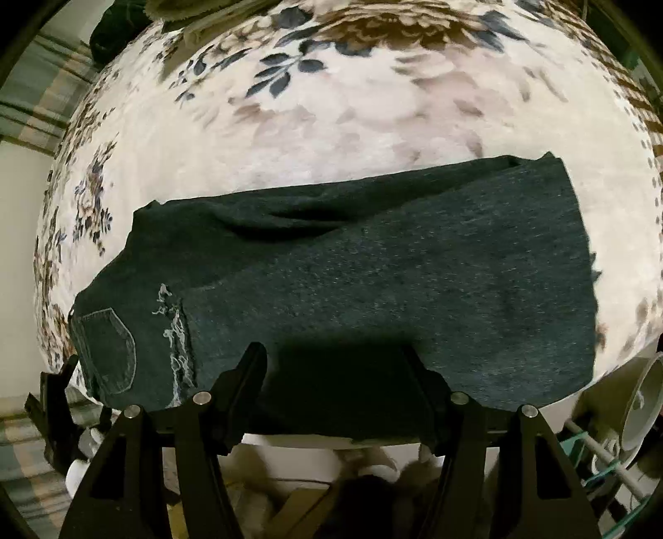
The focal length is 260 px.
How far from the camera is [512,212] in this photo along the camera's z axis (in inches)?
4.97

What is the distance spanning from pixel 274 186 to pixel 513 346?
0.219m

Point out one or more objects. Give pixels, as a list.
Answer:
- back pocket (110,350)
- dark blue-green denim pants (351,290)
- frayed rip (178,339)

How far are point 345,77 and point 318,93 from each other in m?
0.031

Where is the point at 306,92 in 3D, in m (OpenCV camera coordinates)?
(-0.022, -0.179, 0.189)

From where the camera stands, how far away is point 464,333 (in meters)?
0.144

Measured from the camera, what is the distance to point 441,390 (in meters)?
0.082

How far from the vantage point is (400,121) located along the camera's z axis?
0.553ft

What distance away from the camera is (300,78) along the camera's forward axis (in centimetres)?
19.0

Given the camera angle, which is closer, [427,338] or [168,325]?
[427,338]

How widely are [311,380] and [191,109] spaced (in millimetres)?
339

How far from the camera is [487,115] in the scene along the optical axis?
0.484ft

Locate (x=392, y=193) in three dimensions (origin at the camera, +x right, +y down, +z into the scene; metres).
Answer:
(0.043, -0.060, 0.161)

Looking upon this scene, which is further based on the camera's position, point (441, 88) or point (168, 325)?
point (168, 325)

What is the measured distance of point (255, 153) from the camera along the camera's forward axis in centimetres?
20.2

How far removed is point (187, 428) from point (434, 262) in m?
0.150

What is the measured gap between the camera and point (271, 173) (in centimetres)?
19.8
